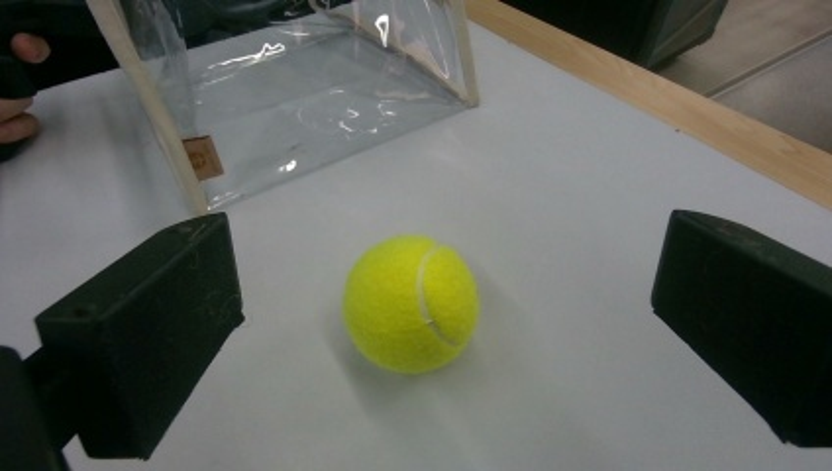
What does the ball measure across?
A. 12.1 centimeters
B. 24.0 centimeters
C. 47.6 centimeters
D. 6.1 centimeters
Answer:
D. 6.1 centimeters
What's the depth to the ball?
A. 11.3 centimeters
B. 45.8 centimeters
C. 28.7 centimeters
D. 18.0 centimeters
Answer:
D. 18.0 centimeters
